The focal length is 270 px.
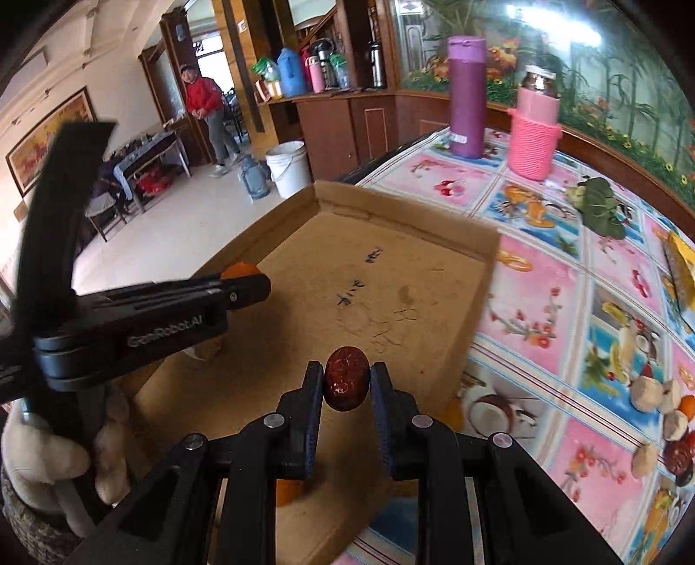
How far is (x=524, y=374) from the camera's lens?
15.0cm

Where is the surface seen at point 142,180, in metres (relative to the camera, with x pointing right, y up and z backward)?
(-2.767, 1.641, -2.618)

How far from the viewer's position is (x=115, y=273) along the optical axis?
175.4cm

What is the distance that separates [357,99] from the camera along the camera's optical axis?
1.10 metres

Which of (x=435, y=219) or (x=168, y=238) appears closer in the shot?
(x=435, y=219)

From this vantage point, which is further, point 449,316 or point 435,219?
point 435,219

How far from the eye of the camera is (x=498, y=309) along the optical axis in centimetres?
18.7

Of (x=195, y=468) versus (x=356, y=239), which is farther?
(x=356, y=239)

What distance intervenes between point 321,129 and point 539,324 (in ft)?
5.20

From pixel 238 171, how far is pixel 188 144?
53.23 inches

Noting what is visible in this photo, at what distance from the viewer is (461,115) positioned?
0.32 metres

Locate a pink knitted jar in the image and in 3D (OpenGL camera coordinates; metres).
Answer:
(534, 135), at (0.275, 0.236, -0.253)

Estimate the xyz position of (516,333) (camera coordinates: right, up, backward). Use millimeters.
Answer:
(131, -25, -170)

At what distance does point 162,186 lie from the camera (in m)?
2.78

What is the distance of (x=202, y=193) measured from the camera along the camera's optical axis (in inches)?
92.22

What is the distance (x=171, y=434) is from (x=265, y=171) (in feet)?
6.72

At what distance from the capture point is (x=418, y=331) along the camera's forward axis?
0.18 meters

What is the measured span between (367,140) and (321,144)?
1.035 ft

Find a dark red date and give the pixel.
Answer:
[346, 377]

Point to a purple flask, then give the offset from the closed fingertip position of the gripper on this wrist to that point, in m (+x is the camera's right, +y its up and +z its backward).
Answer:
[467,96], offset (0.189, 0.349, -0.157)
